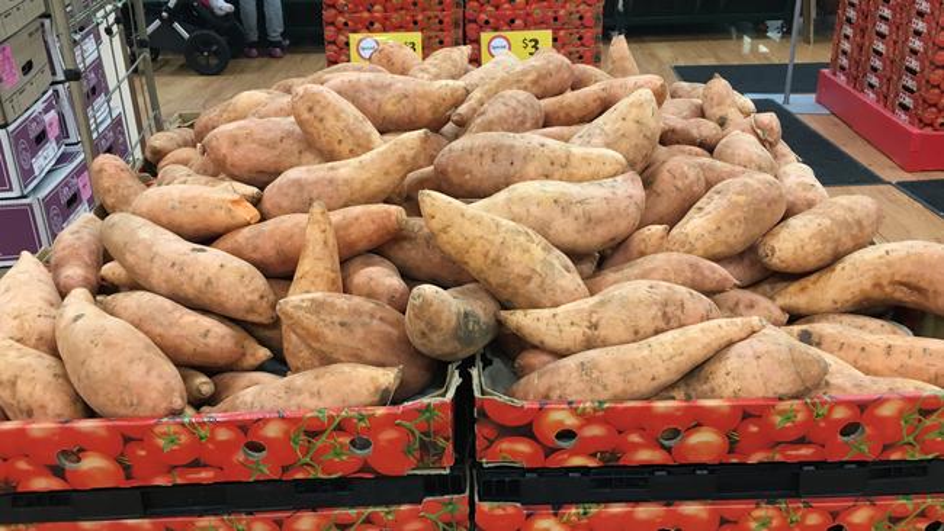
**Question:** Give the depth of the spot at 921,169 relative to the camera. Give it in centimeters.
**Answer:** 414

**Question:** Is it the price sign holder located at 375,39 or the spot at 340,202 that's farther from the camera?
**Answer:** price sign holder located at 375,39

**Question:** Need depth of the spot at 169,269 from the camera. Give it in centimeters.
**Answer:** 206

**Question:** What's the range from the camera to the spot at 154,285 in centimeters?
**Answer:** 207

**Question:** Based on this photo, what's the distance between the spot at 169,269 and the price sign holder located at 375,39 in centimeters?
**Answer:** 179

